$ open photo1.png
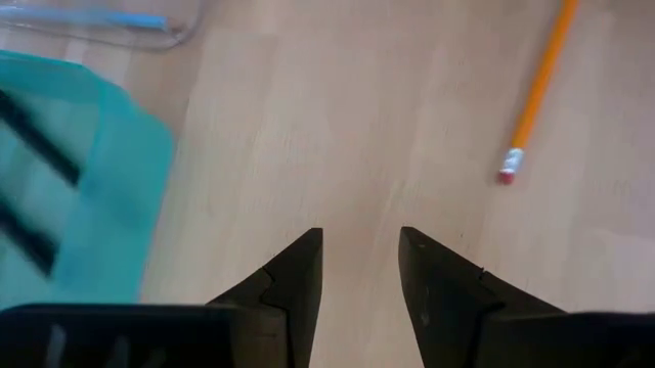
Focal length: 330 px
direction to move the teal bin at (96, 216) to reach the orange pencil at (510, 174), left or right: right
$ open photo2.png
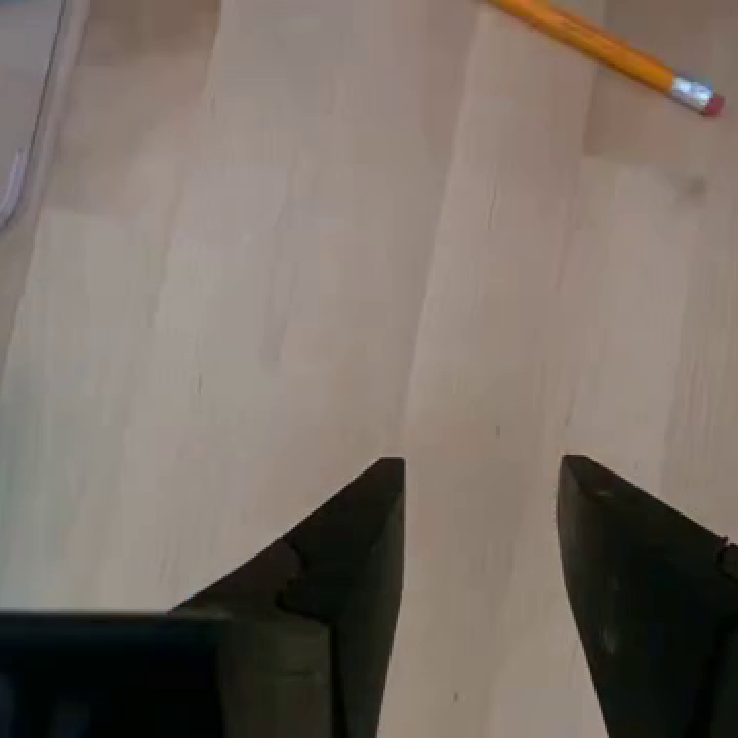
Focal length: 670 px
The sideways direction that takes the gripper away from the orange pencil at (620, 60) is left.
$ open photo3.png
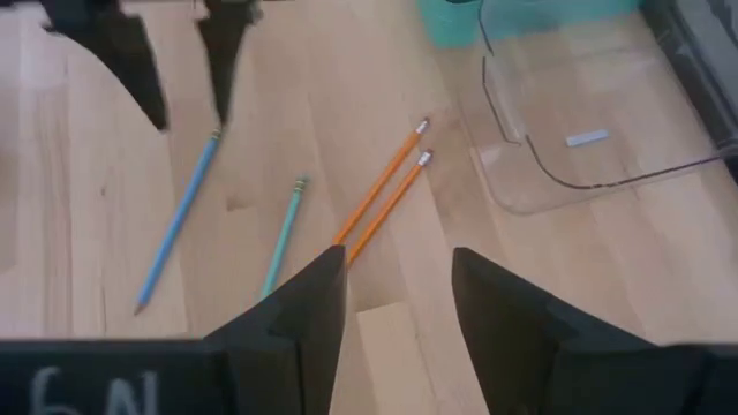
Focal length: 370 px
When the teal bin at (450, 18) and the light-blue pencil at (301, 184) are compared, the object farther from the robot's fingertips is the teal bin.
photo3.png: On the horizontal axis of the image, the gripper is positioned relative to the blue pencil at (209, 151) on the right.
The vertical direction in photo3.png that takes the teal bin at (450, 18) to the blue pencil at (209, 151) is down.
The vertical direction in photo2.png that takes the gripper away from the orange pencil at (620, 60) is down.
